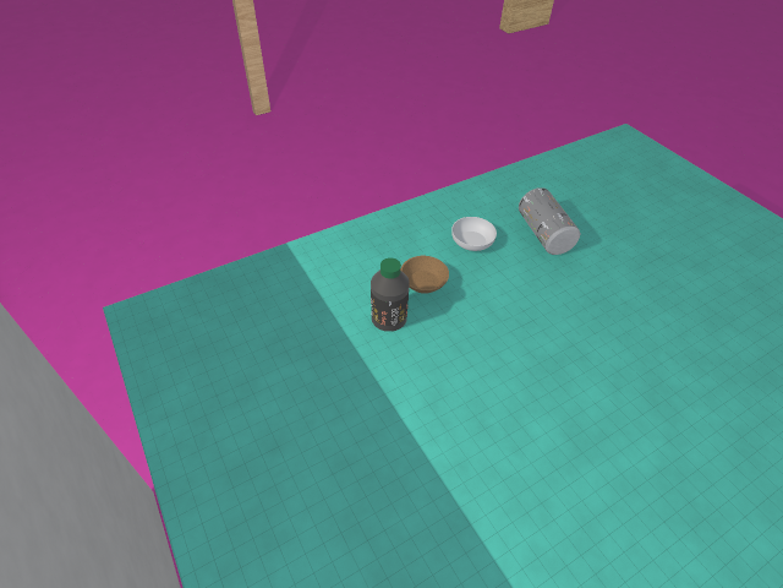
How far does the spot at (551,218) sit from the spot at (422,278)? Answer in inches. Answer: 10.0 inches
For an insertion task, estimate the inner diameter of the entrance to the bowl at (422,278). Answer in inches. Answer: 3.0 inches
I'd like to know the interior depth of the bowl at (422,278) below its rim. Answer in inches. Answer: 0.8 inches
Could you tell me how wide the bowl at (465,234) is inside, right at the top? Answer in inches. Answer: 3.1 inches
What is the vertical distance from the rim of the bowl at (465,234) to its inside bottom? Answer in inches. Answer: 0.9 inches
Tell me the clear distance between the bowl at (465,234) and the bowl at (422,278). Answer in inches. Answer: 2.5 inches
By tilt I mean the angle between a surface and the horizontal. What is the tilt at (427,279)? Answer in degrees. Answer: 1°
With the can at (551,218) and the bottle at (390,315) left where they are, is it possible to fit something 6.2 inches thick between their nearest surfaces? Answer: yes
